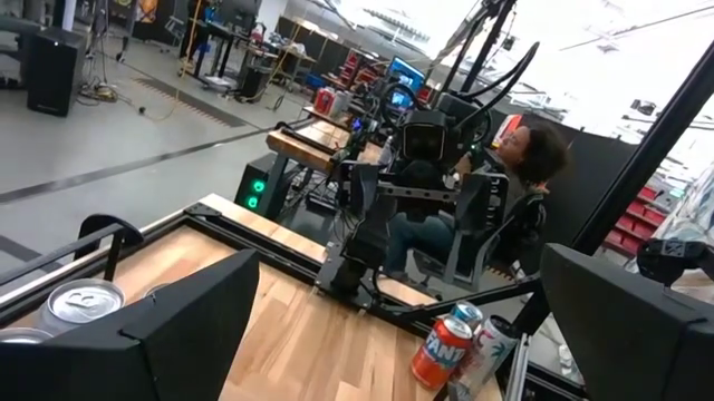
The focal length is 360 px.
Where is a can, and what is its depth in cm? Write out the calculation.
Position in the image: (440, 354)
Endpoints: (425, 341), (457, 362)
Size in the image = sqrt((457 - 425)**2 + (362 - 341)**2) = 38 px
Actual size ~ 6.2 cm
Depth = focal length * actual size / size in the image = 360 * 6.2 / 38 = 58.7 cm
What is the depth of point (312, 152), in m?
1.77
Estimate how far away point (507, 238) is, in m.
2.02
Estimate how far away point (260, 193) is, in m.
2.24
